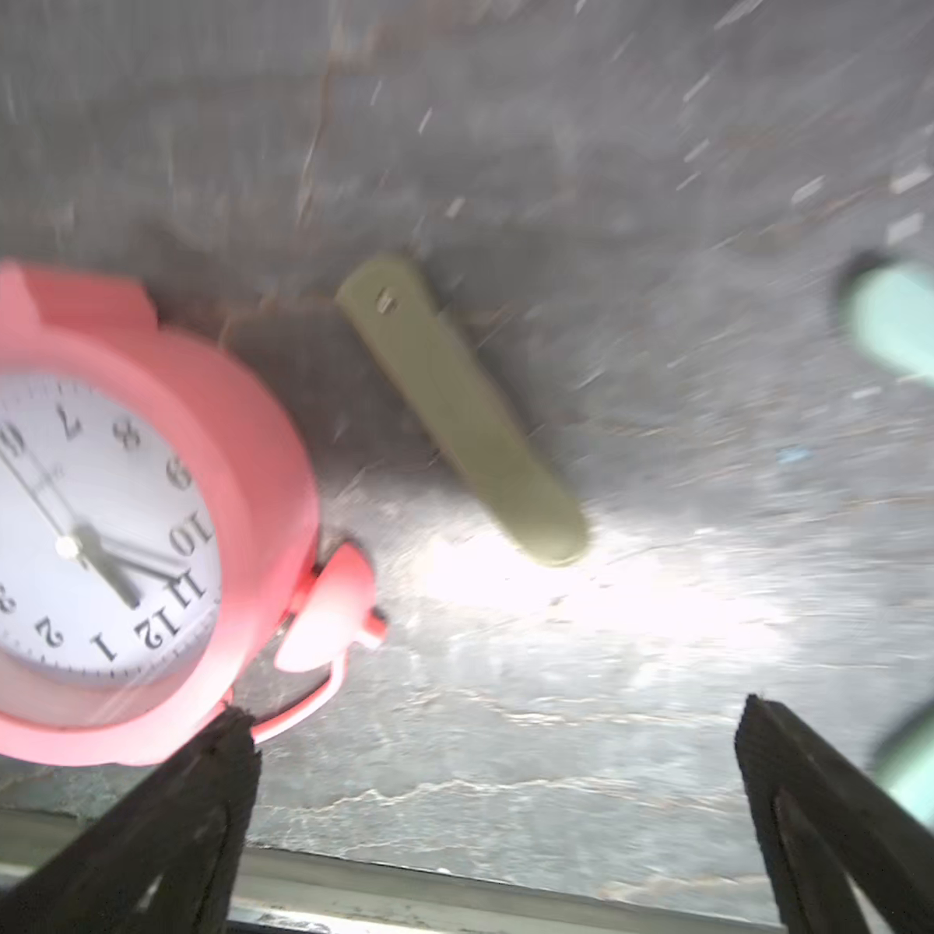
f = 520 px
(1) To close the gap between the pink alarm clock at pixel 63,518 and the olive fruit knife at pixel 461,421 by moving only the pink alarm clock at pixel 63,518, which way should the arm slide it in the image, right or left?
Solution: Right
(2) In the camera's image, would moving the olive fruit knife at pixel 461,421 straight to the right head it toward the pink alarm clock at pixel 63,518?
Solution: No
